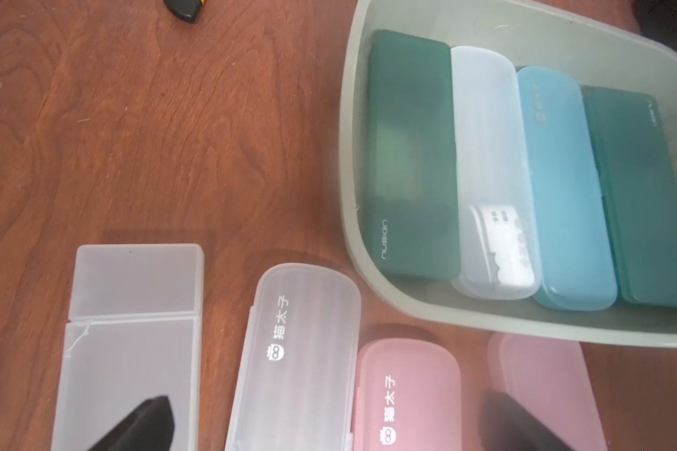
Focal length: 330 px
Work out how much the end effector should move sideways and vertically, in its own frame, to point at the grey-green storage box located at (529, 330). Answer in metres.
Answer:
right 0.12 and down 0.06
